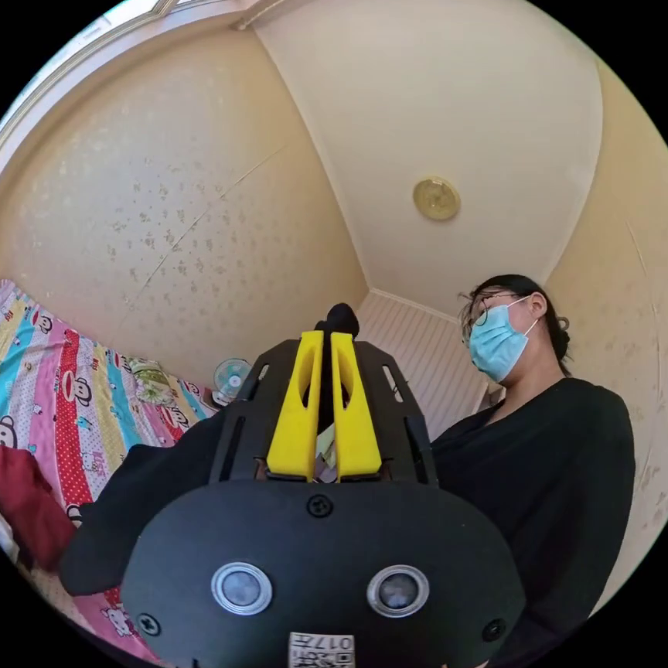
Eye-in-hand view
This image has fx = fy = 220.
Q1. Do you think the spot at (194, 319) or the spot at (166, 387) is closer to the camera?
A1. spot at (166, 387)

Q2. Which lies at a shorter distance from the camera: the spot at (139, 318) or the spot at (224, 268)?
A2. spot at (139, 318)

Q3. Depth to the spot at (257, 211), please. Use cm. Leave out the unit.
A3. 161

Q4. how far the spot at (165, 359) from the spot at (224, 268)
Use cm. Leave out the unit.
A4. 87

